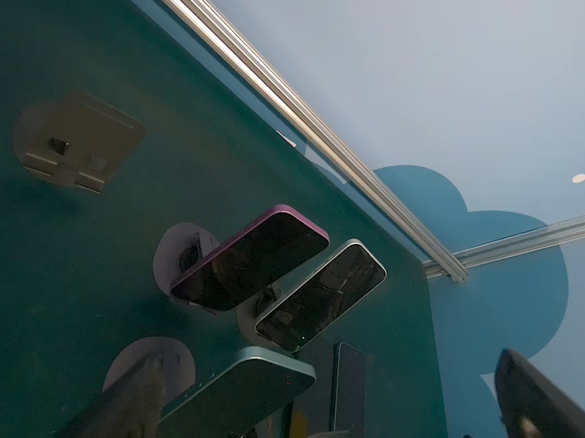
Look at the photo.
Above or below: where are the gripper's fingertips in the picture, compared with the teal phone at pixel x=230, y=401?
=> above
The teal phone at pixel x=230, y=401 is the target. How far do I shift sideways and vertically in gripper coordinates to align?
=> 6.2 cm to the left, 12.5 cm down
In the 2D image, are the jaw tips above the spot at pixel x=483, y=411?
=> yes
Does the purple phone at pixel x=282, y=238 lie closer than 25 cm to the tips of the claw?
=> yes
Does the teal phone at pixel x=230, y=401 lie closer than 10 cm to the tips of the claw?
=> no
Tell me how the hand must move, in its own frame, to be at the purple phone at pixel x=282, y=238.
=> 3.7 cm to the left, 7.9 cm down, 16.6 cm forward
